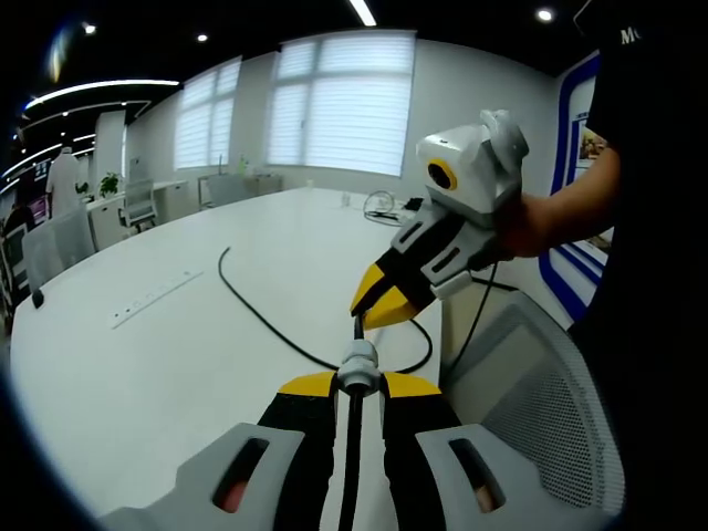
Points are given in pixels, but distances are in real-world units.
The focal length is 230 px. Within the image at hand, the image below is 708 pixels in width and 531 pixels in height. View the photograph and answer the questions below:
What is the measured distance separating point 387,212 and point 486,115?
1237 millimetres

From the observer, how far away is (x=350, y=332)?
40.3cm

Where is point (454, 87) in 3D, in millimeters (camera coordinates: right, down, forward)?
(966, -1804, 1668)

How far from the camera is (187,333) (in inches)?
12.69

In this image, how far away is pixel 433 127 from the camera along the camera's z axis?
192.7cm

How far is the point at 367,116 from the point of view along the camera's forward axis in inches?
83.59

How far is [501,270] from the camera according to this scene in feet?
7.30

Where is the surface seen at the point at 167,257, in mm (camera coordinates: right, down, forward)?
(-597, -36, 557)

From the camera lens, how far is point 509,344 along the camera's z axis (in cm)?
25.7

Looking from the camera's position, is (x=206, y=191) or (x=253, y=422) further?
(x=206, y=191)

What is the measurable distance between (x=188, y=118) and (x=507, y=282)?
5.72 metres

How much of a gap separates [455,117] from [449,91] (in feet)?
1.01

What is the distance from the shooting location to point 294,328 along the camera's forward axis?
394 mm

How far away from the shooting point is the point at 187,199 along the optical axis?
8.996 ft

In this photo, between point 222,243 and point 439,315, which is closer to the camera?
point 439,315

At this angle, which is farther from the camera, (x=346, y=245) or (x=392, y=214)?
(x=392, y=214)

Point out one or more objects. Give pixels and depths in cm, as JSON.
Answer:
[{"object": "gland", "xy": [358, 367], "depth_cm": 10.6}]

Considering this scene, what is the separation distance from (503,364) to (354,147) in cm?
252.6
